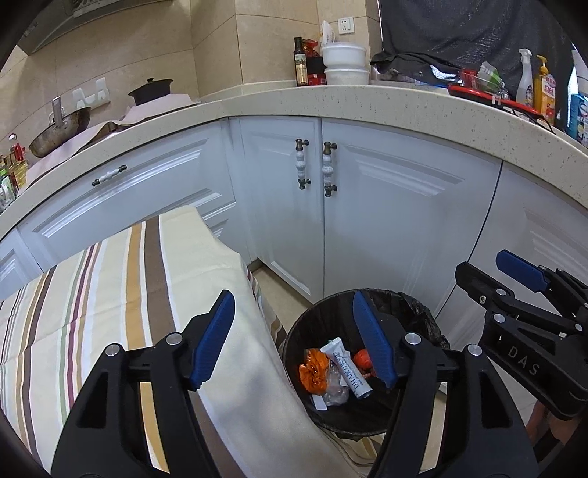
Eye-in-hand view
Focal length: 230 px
### the depth at the round black-lined trash bin at 294,340?
around 36.4 centimeters

### the depth at the crumpled orange plastic wrapper at 313,370?
around 33.7 centimeters

### the depth at the white printed tube at 349,370?
around 32.5 centimeters

### the depth at point 444,147?
around 25.4 centimeters

### the depth at point 122,219?
around 53.7 centimeters

### the depth at point 157,214?
around 61.9 centimeters

